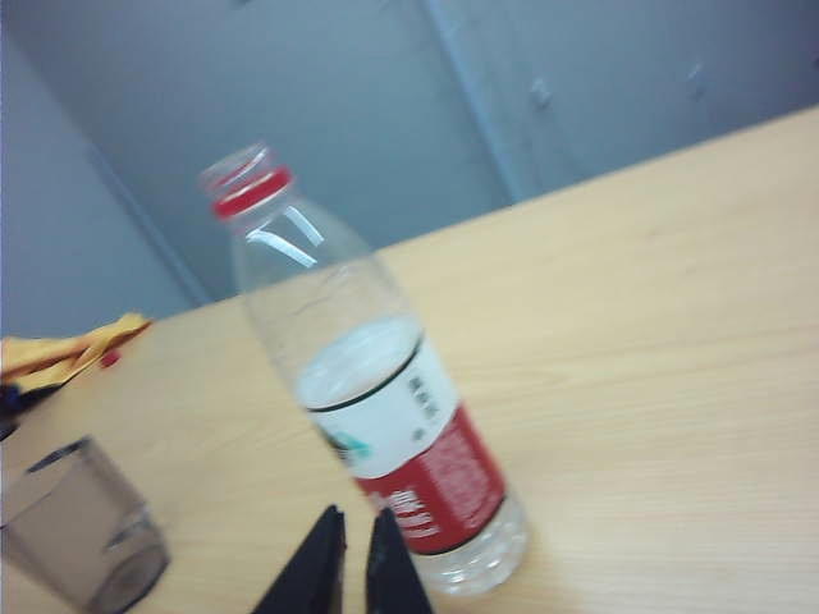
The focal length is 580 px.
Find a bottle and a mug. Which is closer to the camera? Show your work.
Bottle: pixel (384, 411), depth: about 22.9 cm
Mug: pixel (77, 523), depth: about 36.8 cm
Compare the depths: 22.9 < 36.8
Closer to the camera: bottle
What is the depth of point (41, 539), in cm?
35.5
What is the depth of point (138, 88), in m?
2.240
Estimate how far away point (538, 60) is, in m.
1.728
